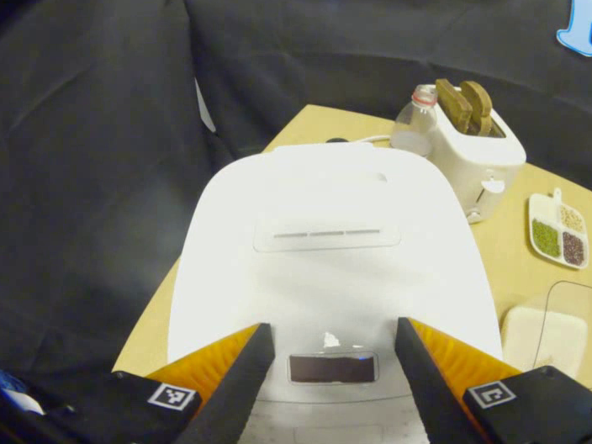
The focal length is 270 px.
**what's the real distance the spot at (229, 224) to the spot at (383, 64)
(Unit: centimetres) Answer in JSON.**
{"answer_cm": 56}

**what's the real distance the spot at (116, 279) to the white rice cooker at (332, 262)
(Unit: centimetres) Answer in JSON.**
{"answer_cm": 81}

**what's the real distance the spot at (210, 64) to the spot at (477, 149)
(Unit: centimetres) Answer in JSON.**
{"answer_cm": 75}

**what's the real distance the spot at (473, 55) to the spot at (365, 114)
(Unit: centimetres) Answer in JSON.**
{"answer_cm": 33}

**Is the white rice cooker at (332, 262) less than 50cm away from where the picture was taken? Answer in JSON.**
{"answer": true}

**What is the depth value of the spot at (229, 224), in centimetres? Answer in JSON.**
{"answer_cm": 23}

